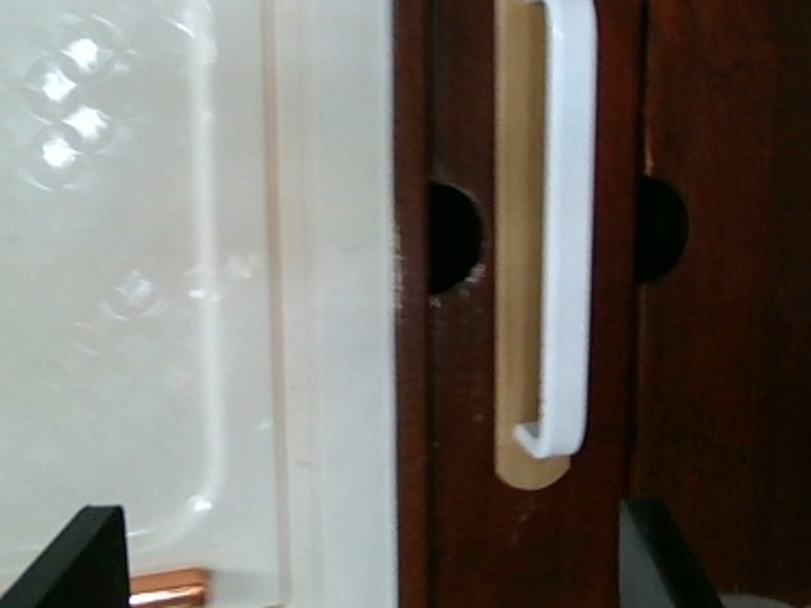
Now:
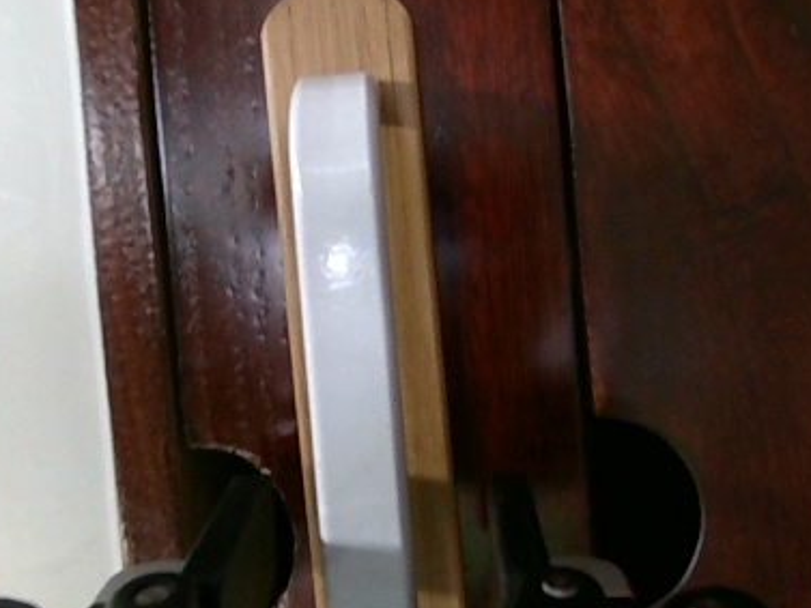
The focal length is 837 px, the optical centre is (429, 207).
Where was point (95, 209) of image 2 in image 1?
[392, 39]
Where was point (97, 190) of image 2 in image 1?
[398, 27]
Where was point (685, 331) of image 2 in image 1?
[692, 134]
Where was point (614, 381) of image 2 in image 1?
[656, 157]
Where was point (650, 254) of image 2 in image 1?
[680, 92]
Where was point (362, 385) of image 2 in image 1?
[576, 136]
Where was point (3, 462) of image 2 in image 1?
[319, 188]
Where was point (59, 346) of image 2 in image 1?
[359, 120]
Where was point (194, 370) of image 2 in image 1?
[439, 139]
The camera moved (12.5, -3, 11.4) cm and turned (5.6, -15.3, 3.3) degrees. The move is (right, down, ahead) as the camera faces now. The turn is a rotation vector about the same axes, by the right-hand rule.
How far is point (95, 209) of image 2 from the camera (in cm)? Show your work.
Same point in image 1: (392, 39)
Lens distortion: small
Corrected for the turn = (392, 39) rotated by (-5.6, 15.3, -3.3) degrees = (610, 116)
Parallax in x = 610 − 95 = 515 px
Pixels from centre = 610 − 429 = 181 px
Depth = (focal length × move right − pixels from centre × move ahead) / parallax = (837 × 12.5 − 181 × 11.4) / 515 = (10462.5 − 2063.4) / 515 = 8399.1 / 515 = 16.3 cm
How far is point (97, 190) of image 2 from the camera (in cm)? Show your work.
Same point in image 1: (398, 27)
Lens distortion: small
Corrected for the turn = (398, 27) rotated by (-5.6, 15.3, -3.3) degrees = (616, 104)
Parallax in x = 616 − 97 = 519 px
Pixels from centre = 616 − 429 = 187 px
Depth = (focal length × move right − pixels from centre × move ahead) / parallax = (837 × 12.5 − 187 × 11.4) / 519 = (10462.5 − 2131.8) / 519 = 8330.7 / 519 = 16.1 cm
